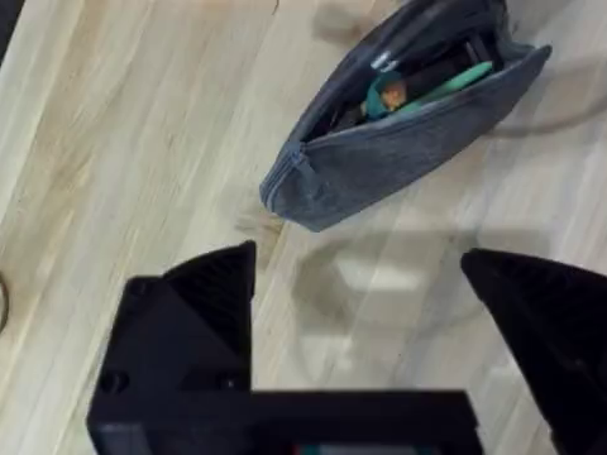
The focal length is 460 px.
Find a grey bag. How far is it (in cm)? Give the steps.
Position in the image: (339, 169)
Edge pixels: (347, 56), (439, 163)
Apparent size = √((439 − 347)² + (163 − 56)²) = 141 px
Physical size ≈ 11.2 cm
Depth = focal length × physical size ÷ apparent size = 460 × 11.2 ÷ 141 = 36.5 cm
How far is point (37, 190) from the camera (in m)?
0.527
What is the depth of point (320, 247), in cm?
42.0
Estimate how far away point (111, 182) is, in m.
0.496
